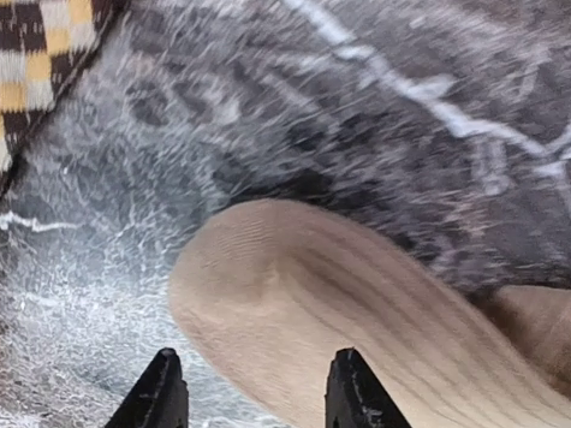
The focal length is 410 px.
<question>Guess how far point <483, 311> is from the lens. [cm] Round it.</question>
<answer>15 centimetres</answer>
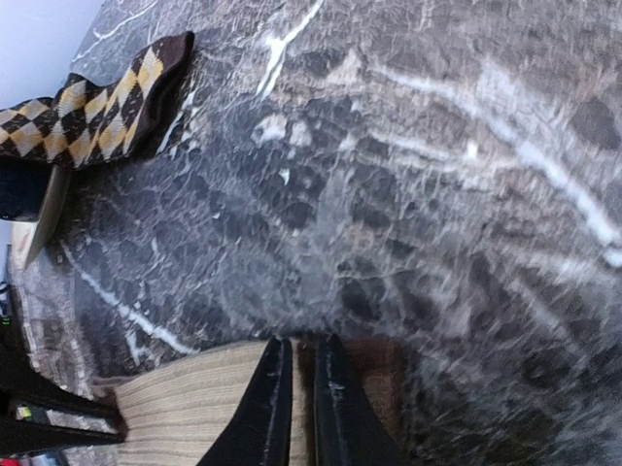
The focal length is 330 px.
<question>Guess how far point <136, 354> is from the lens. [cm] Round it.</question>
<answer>15 centimetres</answer>
